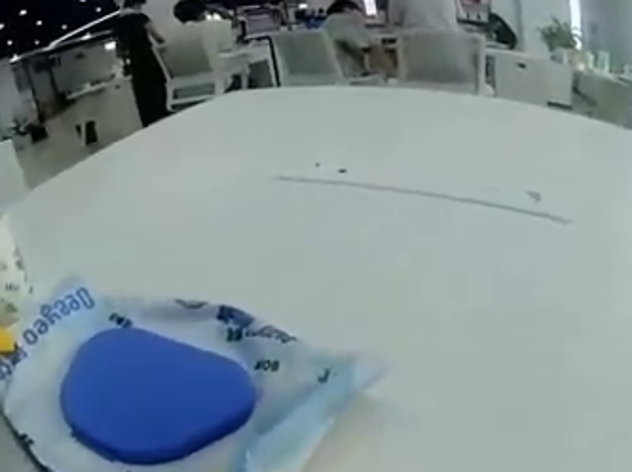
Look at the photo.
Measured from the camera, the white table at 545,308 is 21.7 centimeters away.
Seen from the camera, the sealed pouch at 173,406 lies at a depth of 15.4 centimeters.
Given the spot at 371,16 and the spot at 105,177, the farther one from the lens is the spot at 371,16.
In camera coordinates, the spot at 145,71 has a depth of 313.6 centimeters.
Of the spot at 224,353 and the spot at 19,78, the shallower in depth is the spot at 224,353.
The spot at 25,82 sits 440.6 centimeters from the camera.
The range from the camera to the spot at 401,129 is 55.7 centimeters.
